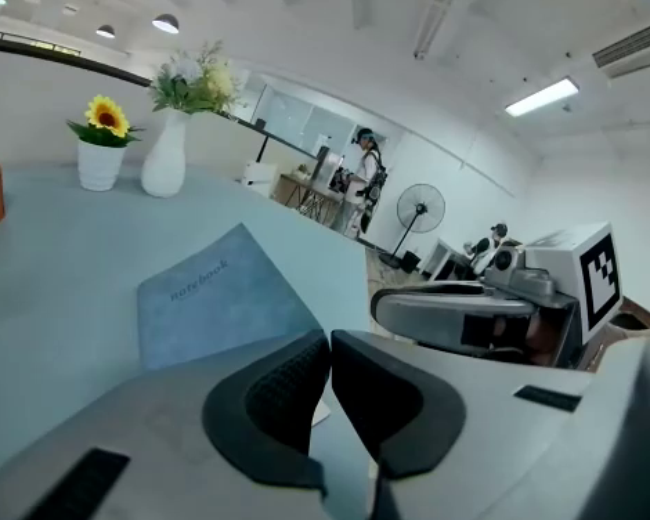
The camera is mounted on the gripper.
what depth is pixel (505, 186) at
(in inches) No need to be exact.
116 inches
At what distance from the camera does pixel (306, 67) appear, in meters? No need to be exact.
2.71 meters
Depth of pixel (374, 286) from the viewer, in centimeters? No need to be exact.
245 centimeters
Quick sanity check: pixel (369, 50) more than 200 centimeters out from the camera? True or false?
true
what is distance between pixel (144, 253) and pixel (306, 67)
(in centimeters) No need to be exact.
415 centimeters
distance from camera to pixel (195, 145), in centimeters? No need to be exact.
71 centimeters
